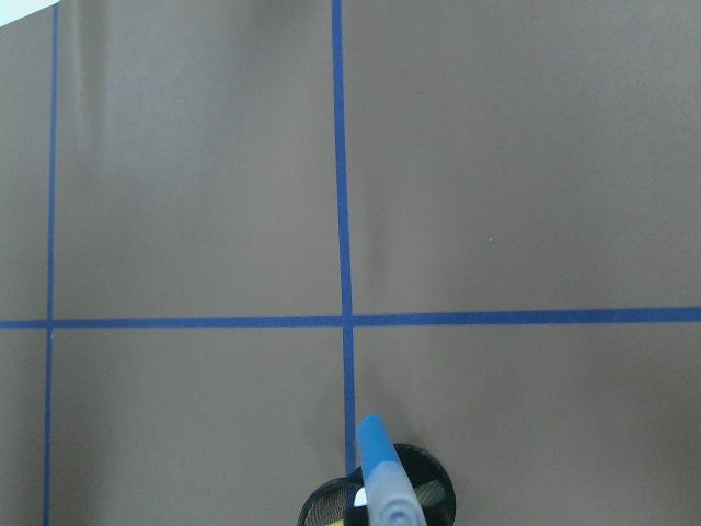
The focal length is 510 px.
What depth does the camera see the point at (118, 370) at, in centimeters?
~55.5 cm

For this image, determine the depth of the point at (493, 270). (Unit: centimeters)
~39.2 cm

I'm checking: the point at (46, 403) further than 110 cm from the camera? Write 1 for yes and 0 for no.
0

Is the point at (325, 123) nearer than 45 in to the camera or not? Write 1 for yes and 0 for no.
1

